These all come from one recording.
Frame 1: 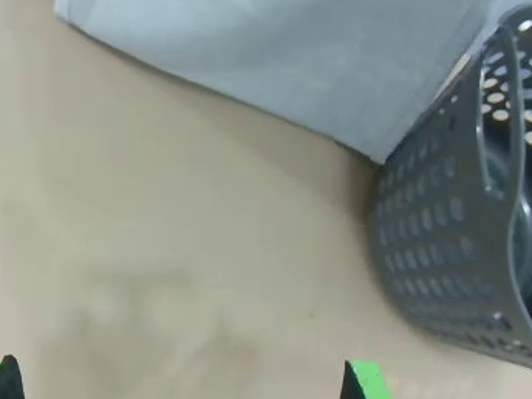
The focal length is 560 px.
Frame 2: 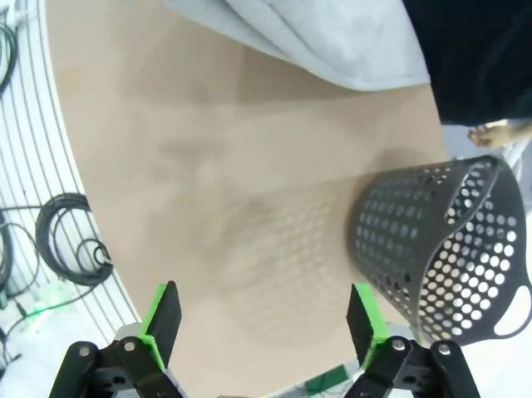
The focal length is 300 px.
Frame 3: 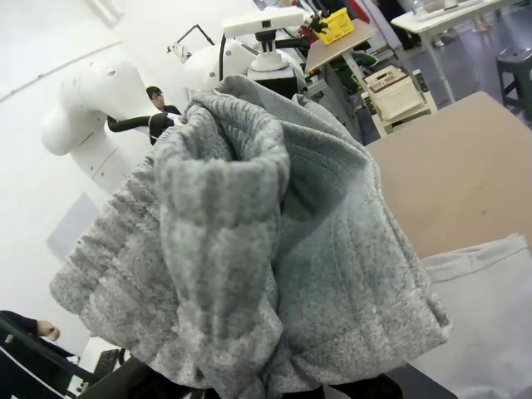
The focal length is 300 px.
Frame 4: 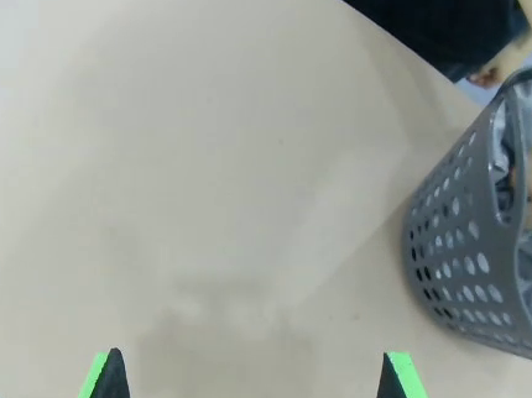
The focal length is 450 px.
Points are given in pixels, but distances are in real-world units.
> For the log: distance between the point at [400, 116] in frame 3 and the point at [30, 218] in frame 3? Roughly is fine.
304 cm
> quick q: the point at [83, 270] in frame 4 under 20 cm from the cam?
no
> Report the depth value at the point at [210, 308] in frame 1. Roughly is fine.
41 cm
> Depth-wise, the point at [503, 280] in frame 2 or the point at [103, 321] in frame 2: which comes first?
the point at [503, 280] in frame 2
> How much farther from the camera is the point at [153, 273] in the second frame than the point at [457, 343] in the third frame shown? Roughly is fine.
10 cm
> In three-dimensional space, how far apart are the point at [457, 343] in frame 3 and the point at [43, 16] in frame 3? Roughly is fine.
477 cm
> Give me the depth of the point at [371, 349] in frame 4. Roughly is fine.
41 cm
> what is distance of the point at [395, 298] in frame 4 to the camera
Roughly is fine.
43 cm
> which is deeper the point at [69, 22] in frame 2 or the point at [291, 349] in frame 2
the point at [291, 349] in frame 2
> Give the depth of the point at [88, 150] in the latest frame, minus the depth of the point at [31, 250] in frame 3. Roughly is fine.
-161 cm
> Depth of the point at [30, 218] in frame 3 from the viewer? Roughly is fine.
214 cm
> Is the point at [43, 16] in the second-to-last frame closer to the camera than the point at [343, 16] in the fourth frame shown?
no
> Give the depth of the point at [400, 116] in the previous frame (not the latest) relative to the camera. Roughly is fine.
161 cm
